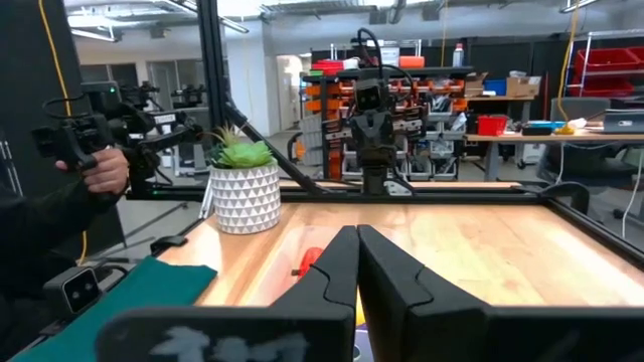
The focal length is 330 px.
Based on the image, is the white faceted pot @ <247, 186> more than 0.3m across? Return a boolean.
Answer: false
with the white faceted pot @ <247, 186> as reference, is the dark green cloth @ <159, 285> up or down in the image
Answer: down
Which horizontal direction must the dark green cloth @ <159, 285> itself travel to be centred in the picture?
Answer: right
